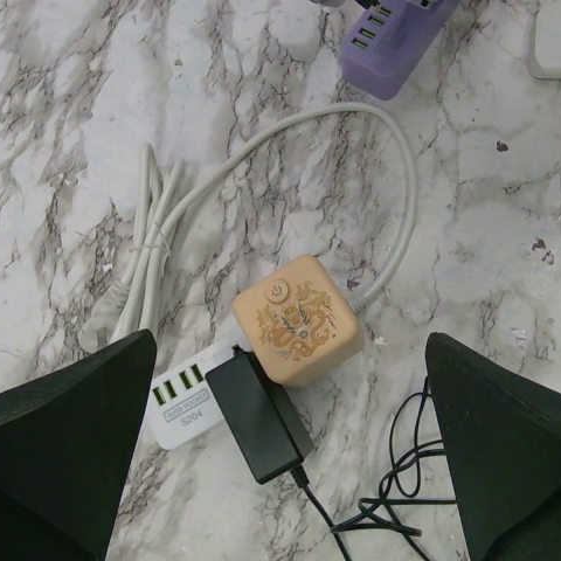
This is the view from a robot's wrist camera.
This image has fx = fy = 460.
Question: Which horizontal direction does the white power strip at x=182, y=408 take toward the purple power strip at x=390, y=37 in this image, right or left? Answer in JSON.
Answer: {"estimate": "right"}

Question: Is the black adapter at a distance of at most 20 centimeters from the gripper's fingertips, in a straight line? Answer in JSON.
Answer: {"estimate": true}

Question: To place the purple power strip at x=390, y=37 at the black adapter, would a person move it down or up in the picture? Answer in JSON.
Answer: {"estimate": "down"}

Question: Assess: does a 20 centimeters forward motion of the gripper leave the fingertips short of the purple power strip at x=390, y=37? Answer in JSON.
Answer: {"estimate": true}

